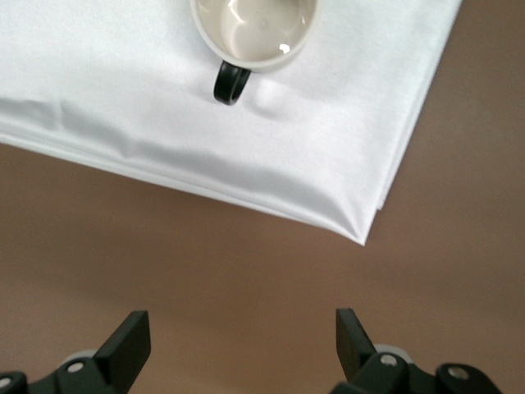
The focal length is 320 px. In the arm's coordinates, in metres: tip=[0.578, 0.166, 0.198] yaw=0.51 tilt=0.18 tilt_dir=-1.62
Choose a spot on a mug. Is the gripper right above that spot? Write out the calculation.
Mug: pixel (257, 36)
Where the gripper would land: (269, 207)
Error right in the picture ≈ -0.010 m
Error up in the picture ≈ 0.171 m
Picture right, in the arm's axes = (cos(yaw), sin(yaw)) = (cos(0.51), sin(0.51)) = (0.873, 0.488)
Picture up, in the arm's axes = (-sin(yaw), cos(yaw)) = (-0.488, 0.873)
Move = error right * picture right + error up * picture up = -0.010 * (0.873, 0.488) + 0.171 * (-0.488, 0.873) = (-0.092, 0.144) m
Target = tip + move = (0.578, 0.166) + (-0.092, 0.144) = (0.486, 0.310) m
Length of the move = sqrt((-0.092)^2 + 0.144^2) = 0.171 m
Lined up (within 0.02 m)? 0.171 >= 0.02, so no
